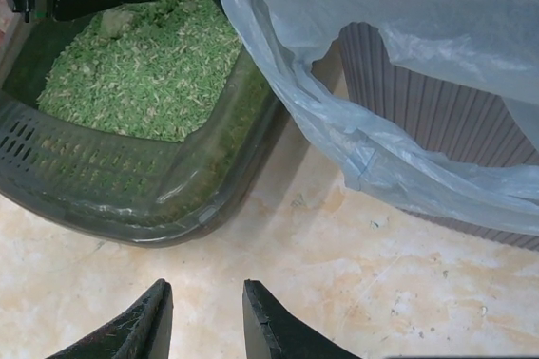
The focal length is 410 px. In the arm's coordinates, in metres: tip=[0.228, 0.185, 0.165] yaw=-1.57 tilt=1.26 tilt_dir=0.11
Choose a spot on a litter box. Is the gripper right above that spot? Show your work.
Litter box: pixel (147, 192)
Where the gripper would land: (283, 336)
Offset right in the image ≈ -0.067 m
Offset up in the image ≈ 0.082 m
Image right, in the arm's axes = (cos(yaw), sin(yaw)) = (cos(-1.57), sin(-1.57)) = (0.001, -1.000)
Image up, in the arm's axes = (-sin(yaw), cos(yaw)) = (1.000, 0.001)
Move = offset right × image right + offset up × image up = -0.067 × (0.001, -1.000) + 0.082 × (1.000, 0.001) = (0.082, 0.067) m
Goal = tip + move = (0.228, 0.185) + (0.082, 0.067) = (0.310, 0.252) m
Distance to move = √(0.082² + 0.067²) = 0.106 m
Lined up (within 0.02 m)? 0.106 ≥ 0.02, so no
